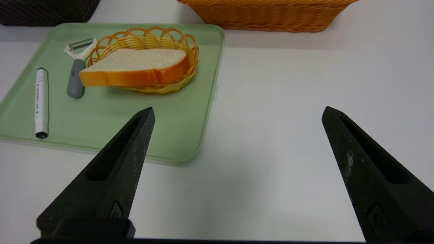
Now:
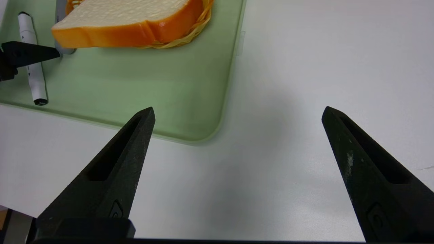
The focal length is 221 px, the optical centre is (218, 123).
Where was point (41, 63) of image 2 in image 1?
[48, 105]
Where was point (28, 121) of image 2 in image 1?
[23, 153]
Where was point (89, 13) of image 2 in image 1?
[109, 64]
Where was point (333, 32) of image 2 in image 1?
[277, 86]
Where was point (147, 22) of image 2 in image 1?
[153, 69]
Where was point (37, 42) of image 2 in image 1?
[48, 90]
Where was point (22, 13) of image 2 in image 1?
[41, 68]
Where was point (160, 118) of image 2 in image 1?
[150, 145]
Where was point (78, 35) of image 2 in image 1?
[99, 76]
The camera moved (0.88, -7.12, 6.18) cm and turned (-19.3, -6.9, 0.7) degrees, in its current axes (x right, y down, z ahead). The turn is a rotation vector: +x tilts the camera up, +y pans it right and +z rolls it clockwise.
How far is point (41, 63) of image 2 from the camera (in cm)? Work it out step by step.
Match in image 1: (48, 105)
Lens distortion: small
With the camera's turn undone = (48, 105) rotated by (19.3, 6.9, -0.7) degrees = (75, 32)
Shift in x = 75 − 41 = 34 px
Pixels from centre = 75 − 218 = -143 px
Depth = (focal length × move right − pixels from centre × move ahead) / shift = (221 × 0.88 − (-143) × 6.18) / 34 = (194.48 − (-883.74)) / 34 = 1078.22 / 34 = 31.7 cm
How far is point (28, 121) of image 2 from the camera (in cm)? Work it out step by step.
Match in image 1: (23, 153)
Lens distortion: small
With the camera's turn undone = (23, 153) rotated by (19.3, 6.9, -0.7) degrees = (64, 80)
Shift in y = 80 − 121 = -41 px
Pixels from centre = 80 − 123 = -43 px
Depth = (focal length × move down − pixels from centre × move ahead) / shift = (221 × (-7.12) − (-43) × 6.18) / (-41) = (-1573.52 − (-265.74)) / (-41) = -1307.78 / (-41) = 31.9 cm
